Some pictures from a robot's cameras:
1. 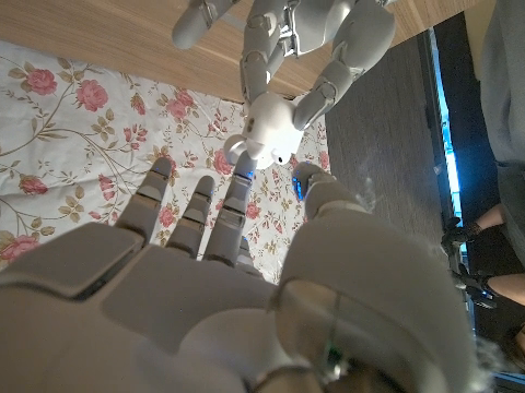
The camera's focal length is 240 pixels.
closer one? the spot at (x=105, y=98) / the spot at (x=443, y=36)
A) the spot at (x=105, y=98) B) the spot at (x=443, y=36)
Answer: A) the spot at (x=105, y=98)
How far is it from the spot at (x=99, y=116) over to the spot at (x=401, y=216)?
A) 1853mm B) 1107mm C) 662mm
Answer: A) 1853mm
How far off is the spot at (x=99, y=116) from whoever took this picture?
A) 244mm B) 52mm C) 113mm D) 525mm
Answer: D) 525mm
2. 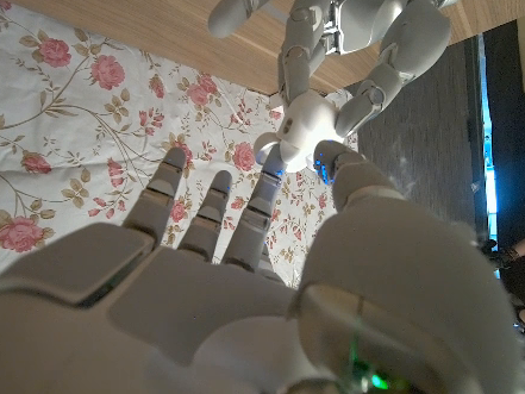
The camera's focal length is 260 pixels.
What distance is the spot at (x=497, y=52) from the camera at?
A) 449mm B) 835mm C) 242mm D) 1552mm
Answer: D) 1552mm
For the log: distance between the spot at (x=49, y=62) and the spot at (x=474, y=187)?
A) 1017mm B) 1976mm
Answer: B) 1976mm
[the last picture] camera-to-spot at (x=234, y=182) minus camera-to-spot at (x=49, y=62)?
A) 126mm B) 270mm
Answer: B) 270mm
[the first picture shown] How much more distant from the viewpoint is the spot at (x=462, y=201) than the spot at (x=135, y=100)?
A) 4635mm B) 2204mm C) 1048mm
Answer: C) 1048mm
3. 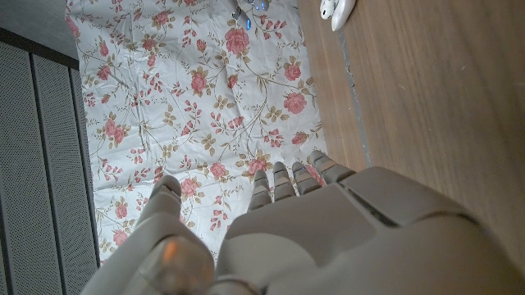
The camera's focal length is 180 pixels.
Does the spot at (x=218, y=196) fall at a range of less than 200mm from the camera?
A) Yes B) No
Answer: B) No
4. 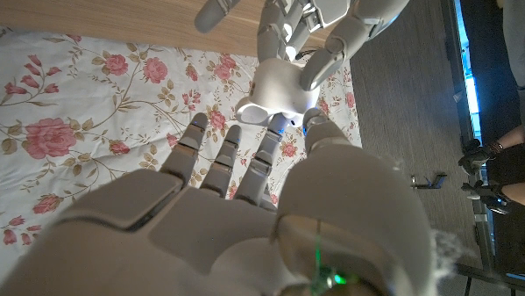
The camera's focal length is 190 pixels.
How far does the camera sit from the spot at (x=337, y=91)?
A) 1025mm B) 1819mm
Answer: A) 1025mm
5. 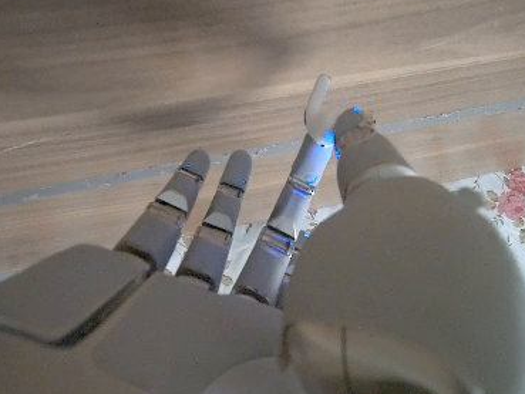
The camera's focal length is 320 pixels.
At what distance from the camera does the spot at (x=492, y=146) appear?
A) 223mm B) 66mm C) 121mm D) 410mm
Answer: D) 410mm
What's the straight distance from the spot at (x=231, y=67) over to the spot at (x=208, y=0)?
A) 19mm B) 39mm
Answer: B) 39mm
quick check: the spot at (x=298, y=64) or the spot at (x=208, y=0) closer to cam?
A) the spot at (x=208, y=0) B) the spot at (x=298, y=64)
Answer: A) the spot at (x=208, y=0)
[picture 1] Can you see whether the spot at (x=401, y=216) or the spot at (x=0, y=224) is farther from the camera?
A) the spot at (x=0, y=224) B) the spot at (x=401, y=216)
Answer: B) the spot at (x=401, y=216)
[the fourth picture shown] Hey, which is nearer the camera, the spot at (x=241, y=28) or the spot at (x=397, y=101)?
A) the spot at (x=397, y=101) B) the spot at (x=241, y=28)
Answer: B) the spot at (x=241, y=28)
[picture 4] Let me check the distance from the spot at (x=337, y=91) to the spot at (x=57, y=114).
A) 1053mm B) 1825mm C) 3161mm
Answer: A) 1053mm
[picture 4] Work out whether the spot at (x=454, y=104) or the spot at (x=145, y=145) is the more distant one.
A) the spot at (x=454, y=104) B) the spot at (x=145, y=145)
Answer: A) the spot at (x=454, y=104)
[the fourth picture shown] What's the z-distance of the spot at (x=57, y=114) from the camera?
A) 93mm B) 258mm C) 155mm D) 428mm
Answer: D) 428mm
